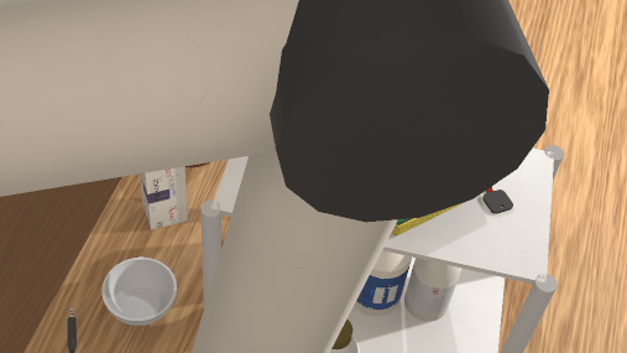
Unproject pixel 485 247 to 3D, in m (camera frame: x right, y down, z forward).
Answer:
(0.161, 0.066, 0.884)

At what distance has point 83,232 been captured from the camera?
2210 millimetres

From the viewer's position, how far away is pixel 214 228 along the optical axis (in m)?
0.898

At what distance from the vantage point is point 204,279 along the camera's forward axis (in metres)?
0.973

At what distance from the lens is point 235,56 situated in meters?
0.320

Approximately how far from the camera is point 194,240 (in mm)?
1125

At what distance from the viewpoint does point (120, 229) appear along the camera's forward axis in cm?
112.6

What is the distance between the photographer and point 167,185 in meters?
1.075

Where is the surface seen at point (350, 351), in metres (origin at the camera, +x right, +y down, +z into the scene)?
(0.035, 0.169, 0.901)

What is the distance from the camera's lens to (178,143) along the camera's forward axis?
1.088 ft

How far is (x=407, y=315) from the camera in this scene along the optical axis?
42.35 inches
